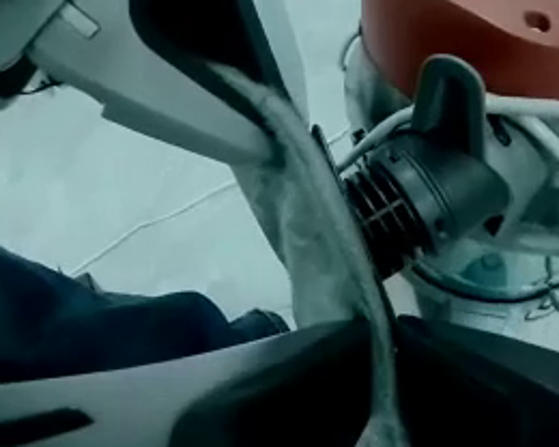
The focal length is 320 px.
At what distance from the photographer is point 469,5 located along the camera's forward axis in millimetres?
97

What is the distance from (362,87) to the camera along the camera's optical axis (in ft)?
0.721

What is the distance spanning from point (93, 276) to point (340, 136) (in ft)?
2.043

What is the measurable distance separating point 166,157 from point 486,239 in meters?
0.760

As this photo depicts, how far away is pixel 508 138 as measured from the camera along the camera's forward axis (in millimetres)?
113

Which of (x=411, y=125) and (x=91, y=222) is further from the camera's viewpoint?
(x=91, y=222)

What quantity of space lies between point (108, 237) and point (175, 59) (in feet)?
2.461

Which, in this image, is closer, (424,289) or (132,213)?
(424,289)

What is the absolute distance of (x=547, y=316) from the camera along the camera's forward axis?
374 mm

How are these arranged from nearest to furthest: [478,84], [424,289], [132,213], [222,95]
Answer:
1. [478,84]
2. [222,95]
3. [424,289]
4. [132,213]

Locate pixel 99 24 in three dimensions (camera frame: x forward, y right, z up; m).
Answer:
(0.087, -0.059, 0.056)

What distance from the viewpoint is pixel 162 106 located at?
104 millimetres

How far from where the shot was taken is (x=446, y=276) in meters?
0.341

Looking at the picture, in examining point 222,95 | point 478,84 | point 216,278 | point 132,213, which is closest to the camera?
point 478,84

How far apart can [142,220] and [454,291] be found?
644 millimetres

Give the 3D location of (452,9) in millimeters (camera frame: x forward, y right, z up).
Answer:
(103, 69, 90)

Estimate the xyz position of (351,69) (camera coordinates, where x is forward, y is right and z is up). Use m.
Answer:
(0.239, 0.054, 0.125)

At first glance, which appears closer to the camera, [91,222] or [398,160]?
[398,160]

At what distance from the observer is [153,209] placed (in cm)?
73.9

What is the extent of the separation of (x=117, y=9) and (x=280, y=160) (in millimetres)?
80

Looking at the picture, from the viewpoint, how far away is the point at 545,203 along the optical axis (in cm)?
13.4

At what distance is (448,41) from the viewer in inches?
4.49

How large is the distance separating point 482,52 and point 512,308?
35.0 centimetres
